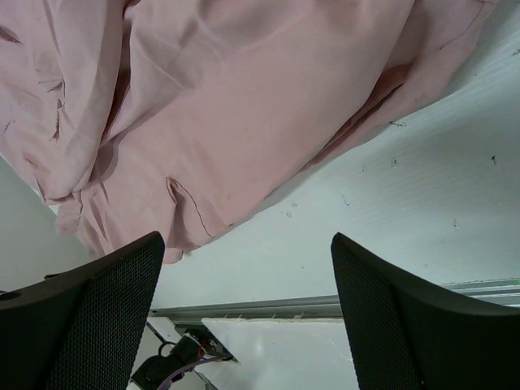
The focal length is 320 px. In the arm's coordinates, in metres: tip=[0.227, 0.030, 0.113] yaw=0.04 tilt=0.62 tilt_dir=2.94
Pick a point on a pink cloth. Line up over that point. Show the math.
Pink cloth: at (159, 115)
Where the gripper would land: (327, 150)
Offset right in the picture ~ -0.175 m
Offset up in the picture ~ -0.034 m (measured in the arm's xy plane; from this camera angle, the point appears above the landing spot)
Picture right, in the arm's axes = (cos(yaw), sin(yaw)) = (cos(0.04), sin(0.04)) = (0.999, 0.040)
Picture up, in the arm's axes = (-sin(yaw), cos(yaw)) = (-0.040, 0.999)
Move = offset right * picture right + offset up * picture up = -0.175 * (0.999, 0.040) + (-0.034) * (-0.040, 0.999) = (-0.173, -0.041) m
Goal = tip + move = (0.227, 0.030) + (-0.173, -0.041) = (0.054, -0.011) m
Length of the move = sqrt((-0.173)**2 + (-0.041)**2) = 0.178 m
Lined up already (within 0.02 m)? 0.178 >= 0.02, so no
